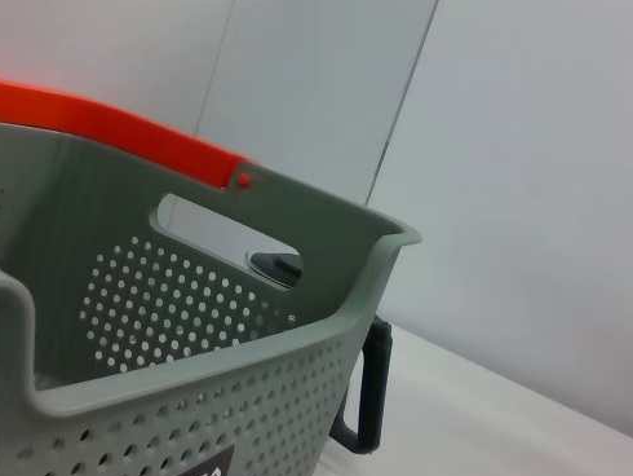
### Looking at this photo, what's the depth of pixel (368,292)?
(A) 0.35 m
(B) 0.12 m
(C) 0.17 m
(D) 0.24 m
A

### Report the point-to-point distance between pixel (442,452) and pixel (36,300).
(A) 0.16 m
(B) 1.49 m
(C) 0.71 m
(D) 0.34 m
D

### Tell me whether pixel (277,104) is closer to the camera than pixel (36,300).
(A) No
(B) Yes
A

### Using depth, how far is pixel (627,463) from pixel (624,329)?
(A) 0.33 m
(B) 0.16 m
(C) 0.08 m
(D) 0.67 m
B

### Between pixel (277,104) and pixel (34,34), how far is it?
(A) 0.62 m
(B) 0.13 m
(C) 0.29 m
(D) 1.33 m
C

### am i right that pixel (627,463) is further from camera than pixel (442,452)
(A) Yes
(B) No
A

